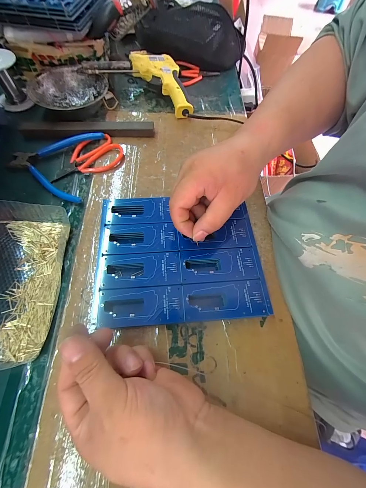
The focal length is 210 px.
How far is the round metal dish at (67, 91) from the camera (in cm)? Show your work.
Opposite edges: (26, 91), (108, 86)
Real span parallel to the image plane: about 14.7 cm
Span in the image = sqrt((108 - 26)^2 + (91 - 86)^2) = 82 px
Distance = focal length * real span / span in the image = 210 * 14.7 / 82 = 37.6 cm
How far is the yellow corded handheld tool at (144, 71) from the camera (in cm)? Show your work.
Opposite edges: (84, 62), (192, 114)
Real span parallel to the image plane: about 22.3 cm
Span in the image = sqrt((192 - 84)^2 + (114 - 62)^2) = 120 px
Distance = focal length * real span / span in the image = 210 * 22.3 / 120 = 39.0 cm
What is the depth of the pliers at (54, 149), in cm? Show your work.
Opposite edges: (9, 164), (104, 135)
Real span parallel to the image plane: about 15.2 cm
Span in the image = sqrt((104 - 9)^2 + (164 - 135)^2) = 99 px
Distance = focal length * real span / span in the image = 210 * 15.2 / 99 = 32.2 cm
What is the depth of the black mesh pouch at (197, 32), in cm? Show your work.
Opposite edges: (138, 21), (243, 56)
Real span parallel to the image plane: about 23.9 cm
Span in the image = sqrt((243 - 138)^2 + (56 - 21)^2) = 111 px
Distance = focal length * real span / span in the image = 210 * 23.9 / 111 = 45.2 cm
